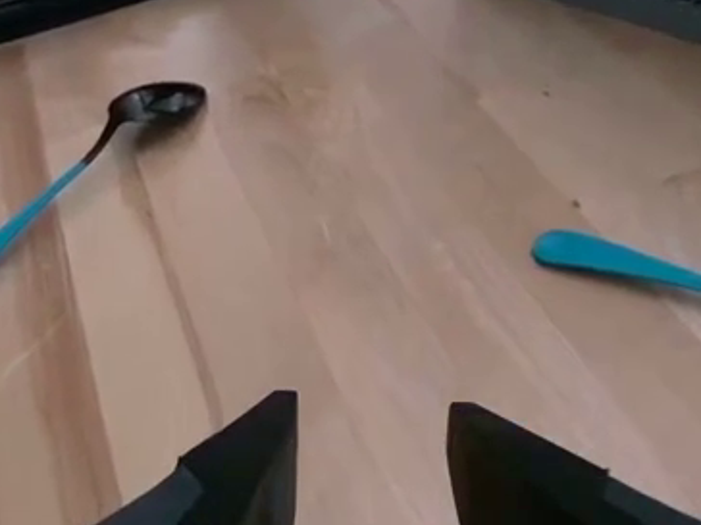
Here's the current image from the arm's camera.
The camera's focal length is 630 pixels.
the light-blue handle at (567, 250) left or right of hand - Right.
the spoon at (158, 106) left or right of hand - Left.
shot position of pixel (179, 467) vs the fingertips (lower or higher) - Lower.
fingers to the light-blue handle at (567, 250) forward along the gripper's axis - 17.2 cm.
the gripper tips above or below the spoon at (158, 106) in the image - Below.
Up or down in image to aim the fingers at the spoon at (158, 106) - Up.
